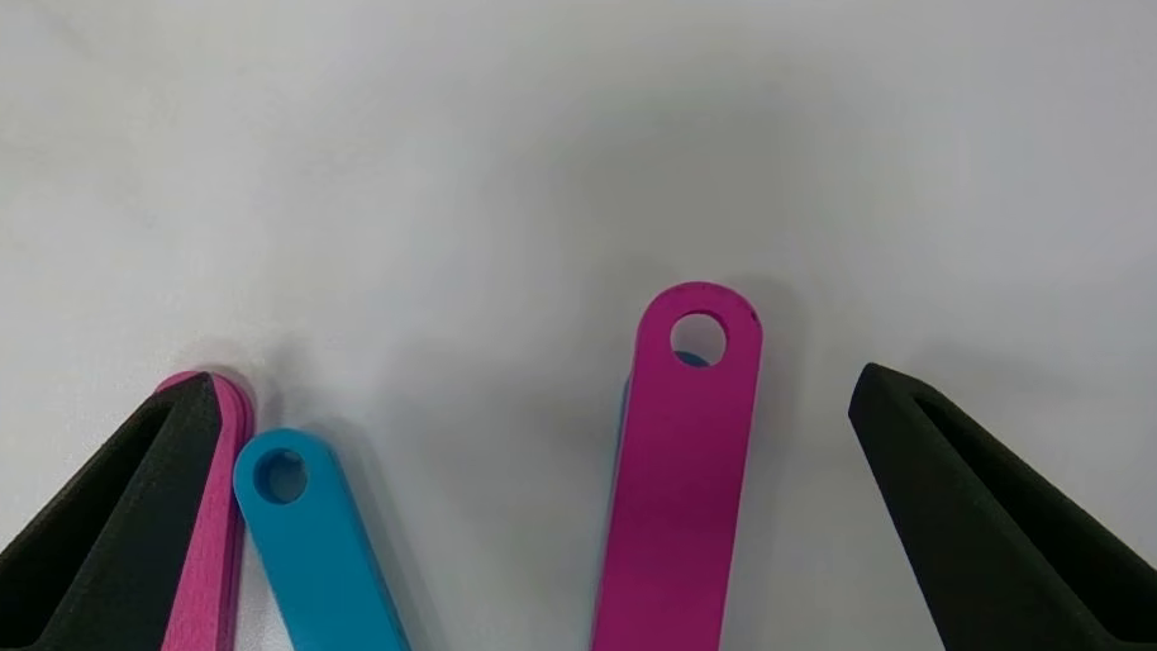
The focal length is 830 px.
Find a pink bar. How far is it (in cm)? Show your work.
Position in the image: (689, 404)
Opposite edges: (602, 569), (725, 587)
Span in the image = sqrt((725 - 602)^2 + (587 - 569)^2) = 124 px
Actual span ≈ 1.9 cm
Depth = focal length * actual span / span in the image = 830 * 1.9 / 124 = 12.7 cm
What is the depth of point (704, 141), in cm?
14.8
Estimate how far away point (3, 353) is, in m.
0.161
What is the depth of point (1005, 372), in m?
0.139
